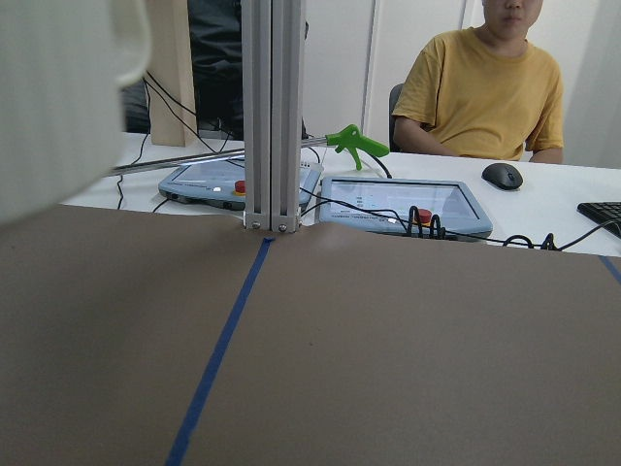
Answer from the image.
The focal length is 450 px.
[request] The surface at (x=282, y=386) is how far from the camera?
[reply] Around 34.2 centimetres.
[request] Tell me the distance between the camera and the surface at (x=144, y=405).
[reply] Around 32.1 centimetres.
[request] Compute the depth of the surface at (x=505, y=286) in camera coordinates.
[reply] Around 47.8 centimetres.
[request] What depth would a depth sensor at the camera report for the surface at (x=362, y=36)?
[reply] Around 221.8 centimetres.
[request] What's the front-to-back distance from the surface at (x=25, y=394) to the surface at (x=199, y=247), relative to the camera?
[reply] Around 19.8 centimetres.
[request] what depth is the surface at (x=233, y=428) at
[reply] Around 30.8 centimetres.
